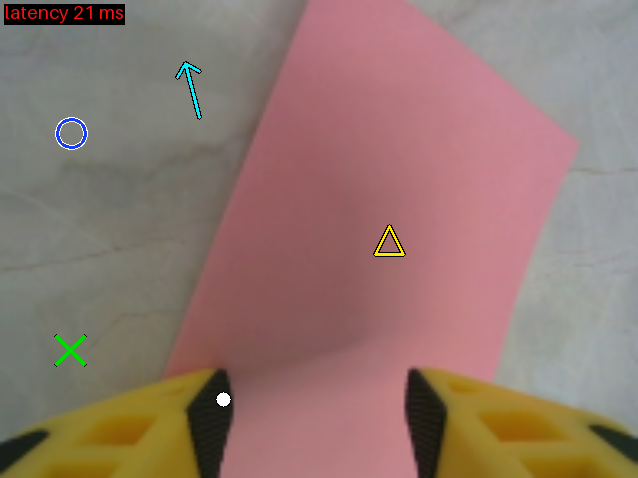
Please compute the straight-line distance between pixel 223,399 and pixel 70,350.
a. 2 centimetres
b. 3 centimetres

b

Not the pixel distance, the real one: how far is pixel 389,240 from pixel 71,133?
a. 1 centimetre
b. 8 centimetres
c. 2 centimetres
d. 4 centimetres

b

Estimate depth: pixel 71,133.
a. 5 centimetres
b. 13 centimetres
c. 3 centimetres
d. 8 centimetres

d

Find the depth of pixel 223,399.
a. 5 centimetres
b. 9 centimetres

b

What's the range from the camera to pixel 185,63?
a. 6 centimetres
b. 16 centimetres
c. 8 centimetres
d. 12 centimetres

c

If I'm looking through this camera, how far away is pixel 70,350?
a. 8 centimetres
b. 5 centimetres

a

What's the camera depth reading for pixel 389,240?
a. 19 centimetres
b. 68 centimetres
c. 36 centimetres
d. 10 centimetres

d

